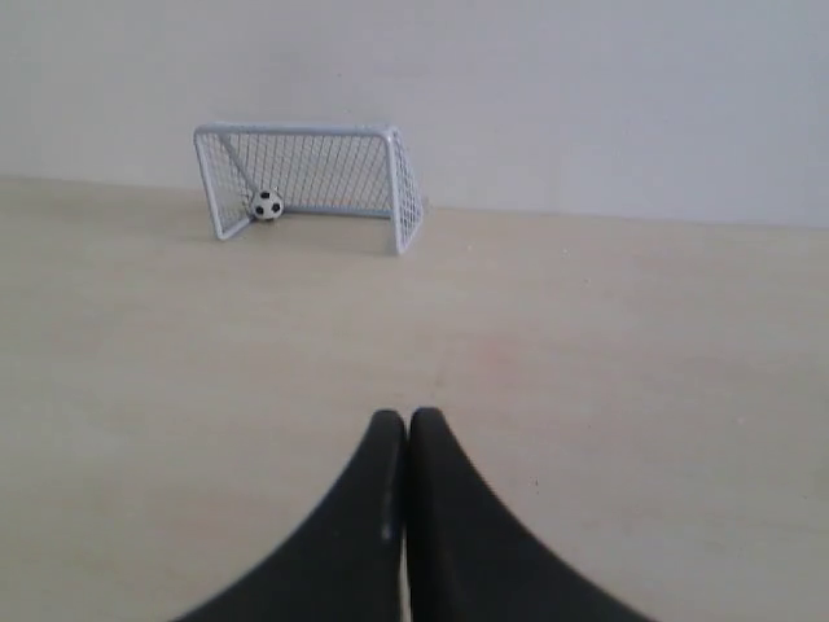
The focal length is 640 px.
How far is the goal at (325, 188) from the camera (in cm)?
64.0
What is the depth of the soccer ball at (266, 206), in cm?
67.9
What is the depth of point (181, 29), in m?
0.69
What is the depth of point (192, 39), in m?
0.69
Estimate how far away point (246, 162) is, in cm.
70.3
